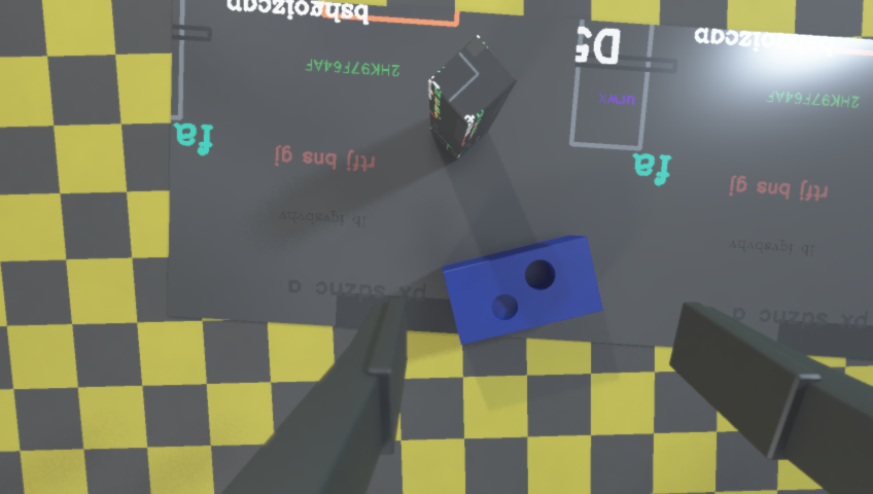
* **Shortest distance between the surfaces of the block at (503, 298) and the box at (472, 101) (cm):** 7.5 cm
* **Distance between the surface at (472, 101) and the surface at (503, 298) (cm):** 13.2 cm
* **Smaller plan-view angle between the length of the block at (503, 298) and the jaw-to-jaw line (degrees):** 15 degrees
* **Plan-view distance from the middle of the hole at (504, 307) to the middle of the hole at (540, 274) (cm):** 3.2 cm
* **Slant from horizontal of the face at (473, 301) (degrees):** 0 degrees
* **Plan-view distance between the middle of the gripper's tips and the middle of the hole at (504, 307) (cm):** 2.8 cm
